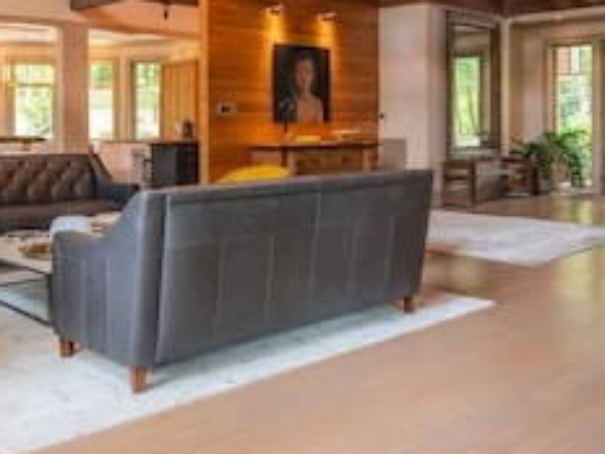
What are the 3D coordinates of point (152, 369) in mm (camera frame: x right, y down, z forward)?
(-648, 600, 3405)

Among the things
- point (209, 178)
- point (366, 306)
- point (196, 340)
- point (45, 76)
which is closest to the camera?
point (196, 340)

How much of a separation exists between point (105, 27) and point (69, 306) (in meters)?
7.99

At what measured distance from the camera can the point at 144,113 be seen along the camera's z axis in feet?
47.4

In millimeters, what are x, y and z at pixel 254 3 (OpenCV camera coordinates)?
(-608, -2883, 9220)

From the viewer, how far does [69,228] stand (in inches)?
146

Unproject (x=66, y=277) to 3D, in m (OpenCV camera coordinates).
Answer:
(-1.08, 0.21, 3.53)

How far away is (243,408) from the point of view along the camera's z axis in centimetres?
304

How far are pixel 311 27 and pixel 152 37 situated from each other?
3.89 m

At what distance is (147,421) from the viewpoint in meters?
2.94

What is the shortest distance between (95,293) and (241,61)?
20.8ft

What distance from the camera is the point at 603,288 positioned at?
4894 mm

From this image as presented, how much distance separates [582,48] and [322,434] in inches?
372

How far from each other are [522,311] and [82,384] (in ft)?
8.09

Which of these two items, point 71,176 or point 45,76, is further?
point 45,76

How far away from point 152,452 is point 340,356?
119 centimetres

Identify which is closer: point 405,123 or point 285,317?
point 285,317

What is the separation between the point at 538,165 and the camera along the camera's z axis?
10.4m

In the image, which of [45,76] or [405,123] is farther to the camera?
[45,76]

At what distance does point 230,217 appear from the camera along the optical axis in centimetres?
326

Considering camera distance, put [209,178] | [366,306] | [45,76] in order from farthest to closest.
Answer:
[45,76] → [209,178] → [366,306]

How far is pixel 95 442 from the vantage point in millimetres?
2772

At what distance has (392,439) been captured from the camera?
274cm
